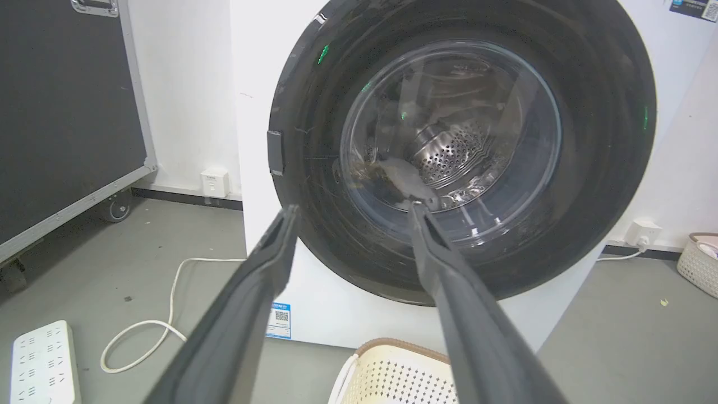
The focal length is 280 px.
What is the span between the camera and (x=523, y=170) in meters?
0.42

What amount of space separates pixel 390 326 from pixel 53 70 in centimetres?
101.2

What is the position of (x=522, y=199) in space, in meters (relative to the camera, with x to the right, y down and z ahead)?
(0.259, 0.007, 0.423)

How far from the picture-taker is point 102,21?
2.432 ft

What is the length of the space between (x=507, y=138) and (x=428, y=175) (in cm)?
13.0

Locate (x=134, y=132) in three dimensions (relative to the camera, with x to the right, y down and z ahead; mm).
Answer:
(-781, -221, 944)

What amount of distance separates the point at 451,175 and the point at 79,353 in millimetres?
849

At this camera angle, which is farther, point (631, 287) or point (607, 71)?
point (631, 287)

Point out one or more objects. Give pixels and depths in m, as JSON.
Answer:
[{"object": "black wheeled case", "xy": [62, 113], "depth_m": 0.679}]

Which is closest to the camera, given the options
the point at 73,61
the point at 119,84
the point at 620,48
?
the point at 620,48

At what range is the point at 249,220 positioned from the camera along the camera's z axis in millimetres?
468

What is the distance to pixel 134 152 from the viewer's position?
3.159ft

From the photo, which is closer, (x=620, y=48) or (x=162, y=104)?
(x=620, y=48)

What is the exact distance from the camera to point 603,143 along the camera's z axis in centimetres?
33.1

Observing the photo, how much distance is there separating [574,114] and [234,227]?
1.03m

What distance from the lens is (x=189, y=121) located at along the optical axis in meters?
0.98

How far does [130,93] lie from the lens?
895 mm

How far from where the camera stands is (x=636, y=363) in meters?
0.64
